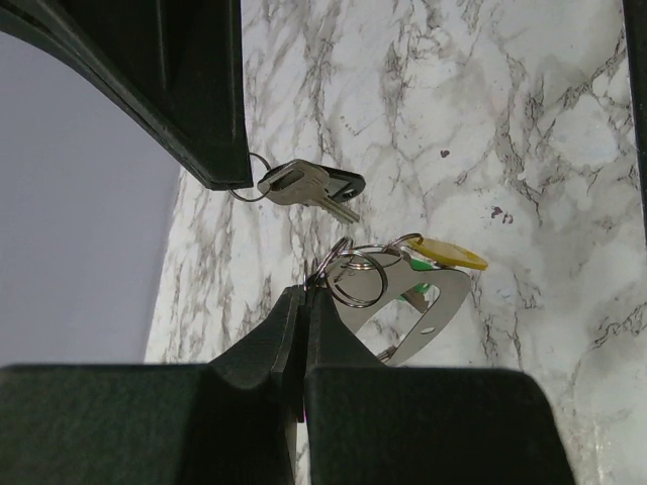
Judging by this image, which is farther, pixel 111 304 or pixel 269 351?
pixel 111 304

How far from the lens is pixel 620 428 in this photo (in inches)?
9.24

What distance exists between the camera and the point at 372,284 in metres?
0.159

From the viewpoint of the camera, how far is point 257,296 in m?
0.509

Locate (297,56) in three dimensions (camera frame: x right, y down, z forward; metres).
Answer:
(-0.042, -0.279, 0.575)

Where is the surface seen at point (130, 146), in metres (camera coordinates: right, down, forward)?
(-0.361, -0.187, 0.725)

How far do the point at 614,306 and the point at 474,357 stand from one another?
0.099 meters

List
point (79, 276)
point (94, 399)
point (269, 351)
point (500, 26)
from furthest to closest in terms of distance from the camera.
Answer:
point (79, 276)
point (500, 26)
point (269, 351)
point (94, 399)

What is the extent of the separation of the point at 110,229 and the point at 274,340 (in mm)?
698

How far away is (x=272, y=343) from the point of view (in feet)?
0.303

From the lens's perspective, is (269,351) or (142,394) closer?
(142,394)

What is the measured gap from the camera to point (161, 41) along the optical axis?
12.4 cm

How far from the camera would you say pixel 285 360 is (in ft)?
0.268

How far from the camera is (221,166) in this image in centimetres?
13.1

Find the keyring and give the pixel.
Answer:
(445, 308)

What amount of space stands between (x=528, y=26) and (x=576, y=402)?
11.81 inches

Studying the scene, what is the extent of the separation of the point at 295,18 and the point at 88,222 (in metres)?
0.474

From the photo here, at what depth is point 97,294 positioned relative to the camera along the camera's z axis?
0.663 metres
